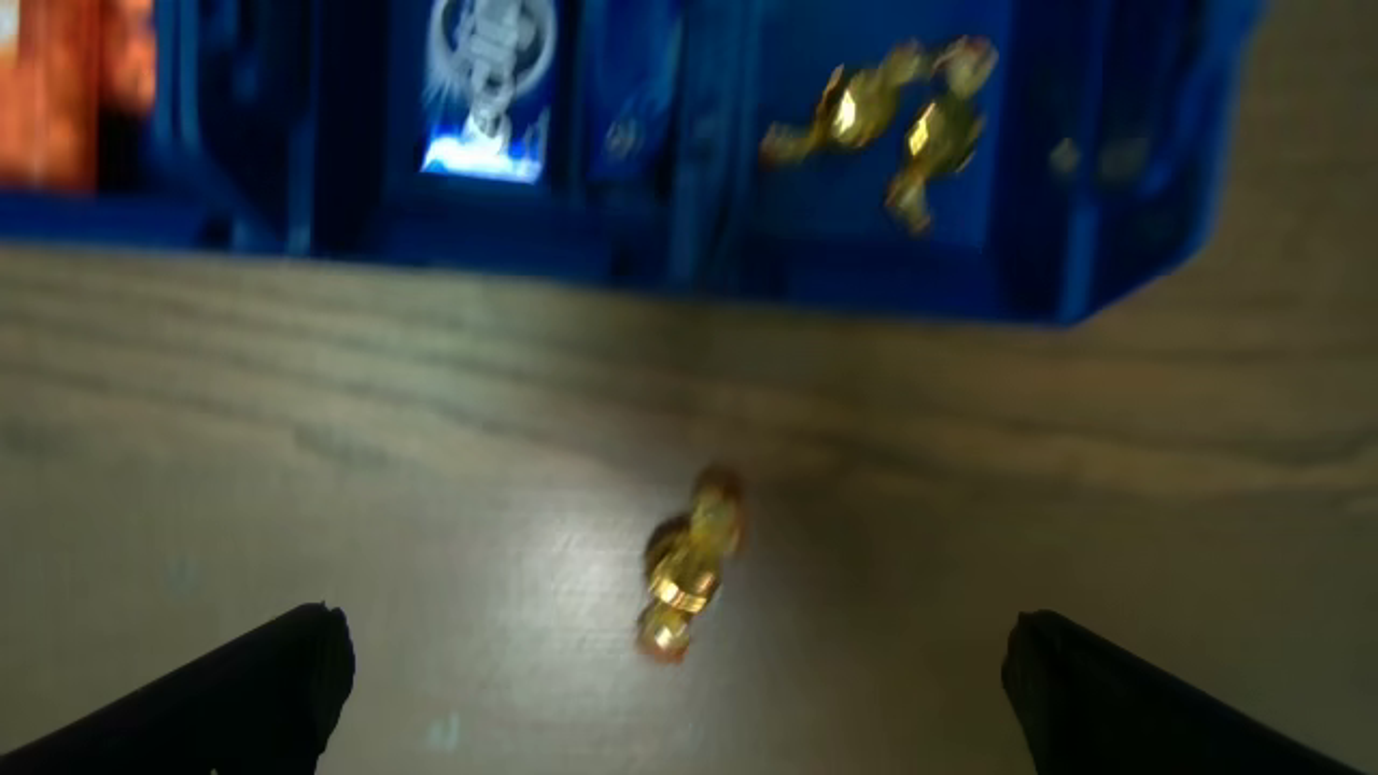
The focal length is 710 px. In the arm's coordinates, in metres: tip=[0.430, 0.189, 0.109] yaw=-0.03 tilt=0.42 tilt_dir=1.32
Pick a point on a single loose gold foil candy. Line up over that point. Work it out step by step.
Single loose gold foil candy: at (690, 565)
Going straight down, the gripper lands at: (653, 457)
Offset right in the picture ≈ 0.011 m
Offset up in the picture ≈ -0.031 m
Picture right, in the arm's axes = (cos(yaw), sin(yaw)) = (cos(-0.03), sin(-0.03)) = (1.000, -0.030)
Picture up, in the arm's axes = (-sin(yaw), cos(yaw)) = (0.030, 1.000)
Move = offset right × picture right + offset up × picture up = 0.011 × (1.000, -0.030) + (-0.031) × (0.030, 1.000) = (0.010, -0.031) m
New position = tip + move = (0.430, 0.189) + (0.010, -0.031) = (0.440, 0.158) m
Distance to move = √(0.010² + (-0.031)²) = 0.033 m
Lined up before the move (within 0.02 m)? 0.033 ≥ 0.02, so no
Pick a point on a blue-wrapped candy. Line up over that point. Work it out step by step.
Blue-wrapped candy: at (485, 97)
Going straight down, the gripper lands at: (653, 457)
Offset right in the picture ≈ -0.046 m
Offset up in the picture ≈ 0.097 m
Picture right, in the arm's axes = (cos(yaw), sin(yaw)) = (cos(-0.03), sin(-0.03)) = (1.000, -0.030)
Picture up, in the arm's axes = (-sin(yaw), cos(yaw)) = (0.030, 1.000)
Move = offset right × picture right + offset up × picture up = -0.046 × (1.000, -0.030) + 0.097 × (0.030, 1.000) = (-0.043, 0.098) m
New position = tip + move = (0.430, 0.189) + (-0.043, 0.098) = (0.387, 0.287) m
Distance to move = √((-0.043)² + 0.098²) = 0.107 m
Lined up before the move (within 0.02 m)? 0.107 ≥ 0.02, so no
